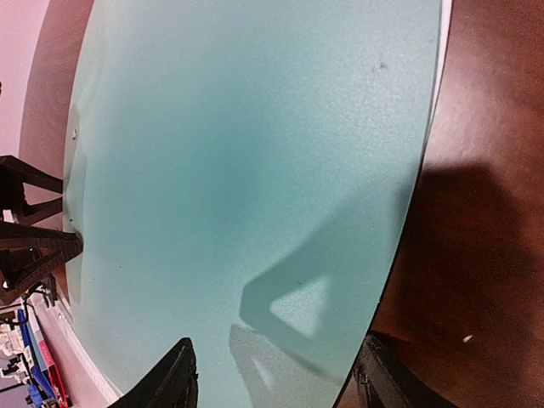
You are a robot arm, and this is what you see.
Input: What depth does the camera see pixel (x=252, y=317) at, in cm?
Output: 11.1 cm
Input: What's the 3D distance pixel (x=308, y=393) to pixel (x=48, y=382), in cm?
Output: 85.1 cm
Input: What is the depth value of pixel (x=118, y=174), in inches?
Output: 6.2 in
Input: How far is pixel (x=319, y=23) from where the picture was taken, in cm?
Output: 8.8 cm
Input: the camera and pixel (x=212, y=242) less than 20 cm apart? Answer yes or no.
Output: yes
